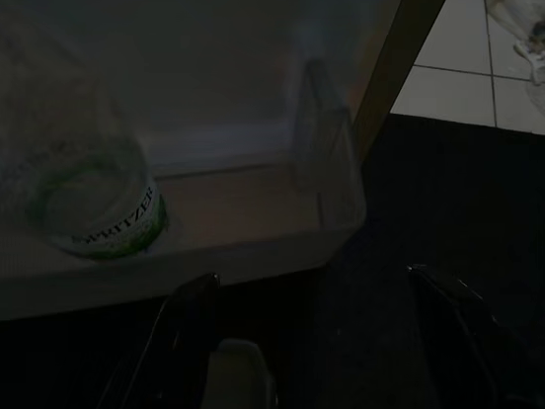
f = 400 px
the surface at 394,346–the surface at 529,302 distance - 15.0 centimetres.
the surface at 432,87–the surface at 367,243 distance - 22.7 centimetres.
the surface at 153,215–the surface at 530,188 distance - 43.5 centimetres.
